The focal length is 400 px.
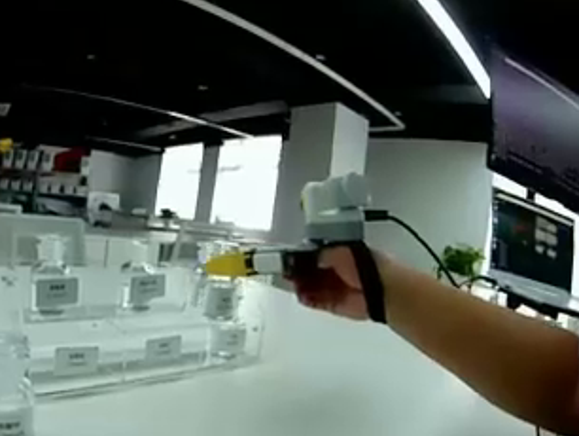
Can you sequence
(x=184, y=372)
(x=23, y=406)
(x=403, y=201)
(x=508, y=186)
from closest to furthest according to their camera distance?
(x=23, y=406) → (x=184, y=372) → (x=508, y=186) → (x=403, y=201)

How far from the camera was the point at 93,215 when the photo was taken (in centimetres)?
495.2

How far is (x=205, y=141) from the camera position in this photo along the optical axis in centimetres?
566.4

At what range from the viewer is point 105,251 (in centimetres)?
241.2

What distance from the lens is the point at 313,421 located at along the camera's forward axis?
383mm

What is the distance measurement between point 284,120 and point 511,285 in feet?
16.077

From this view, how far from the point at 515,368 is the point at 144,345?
0.403 metres

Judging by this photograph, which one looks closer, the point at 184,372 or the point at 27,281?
the point at 27,281

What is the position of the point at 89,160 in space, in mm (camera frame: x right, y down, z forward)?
(-2823, -950, 5287)

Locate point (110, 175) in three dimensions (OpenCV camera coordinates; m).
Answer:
(-2.538, -0.700, 5.397)

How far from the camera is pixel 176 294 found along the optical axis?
51.0 cm

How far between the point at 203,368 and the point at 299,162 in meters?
4.492

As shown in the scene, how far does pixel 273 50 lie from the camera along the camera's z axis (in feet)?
12.495

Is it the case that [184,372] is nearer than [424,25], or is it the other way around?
[184,372]

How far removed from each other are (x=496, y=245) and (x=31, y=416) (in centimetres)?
105.8

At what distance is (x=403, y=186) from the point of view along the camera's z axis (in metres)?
5.282

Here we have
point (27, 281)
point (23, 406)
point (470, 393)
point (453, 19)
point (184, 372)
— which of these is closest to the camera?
point (23, 406)

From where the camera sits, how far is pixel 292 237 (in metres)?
4.756

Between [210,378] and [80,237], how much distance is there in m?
0.915

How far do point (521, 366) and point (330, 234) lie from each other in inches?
9.79

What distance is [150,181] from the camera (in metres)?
5.573

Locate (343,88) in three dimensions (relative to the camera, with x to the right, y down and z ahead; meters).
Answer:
(0.666, -1.512, 4.472)

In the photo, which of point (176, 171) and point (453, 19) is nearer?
point (453, 19)
